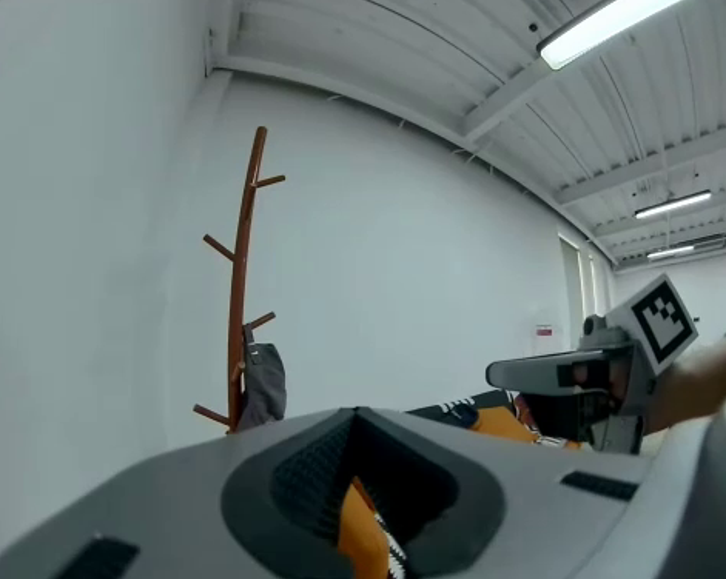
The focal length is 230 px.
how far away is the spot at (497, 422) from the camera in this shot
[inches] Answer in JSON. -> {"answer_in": 48.5}
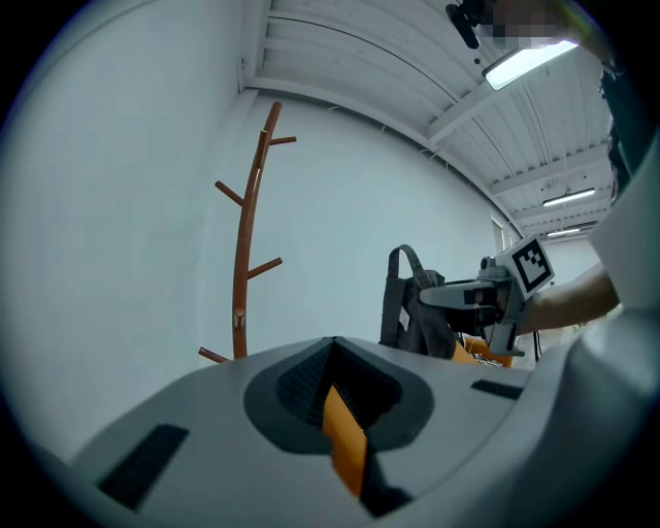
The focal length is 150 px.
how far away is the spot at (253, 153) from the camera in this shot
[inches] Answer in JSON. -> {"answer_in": 32.0}
